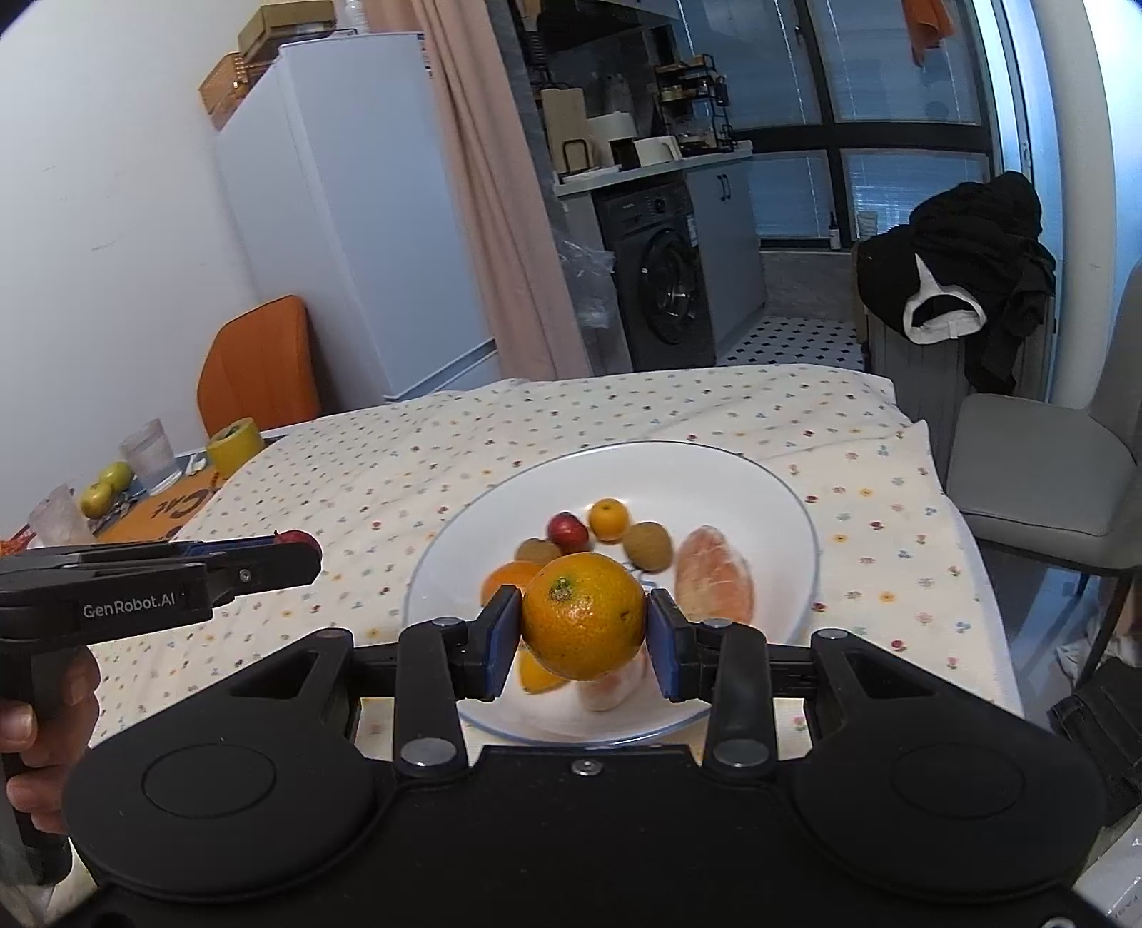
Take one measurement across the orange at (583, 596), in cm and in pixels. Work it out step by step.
Actual size ≈ 3.4 cm
Opposite edges: (583, 552), (583, 679)
Size in the image = 679 − 552 = 127 px
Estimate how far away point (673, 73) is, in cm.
212.1
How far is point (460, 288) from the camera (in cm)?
119.3
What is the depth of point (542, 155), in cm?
132.3
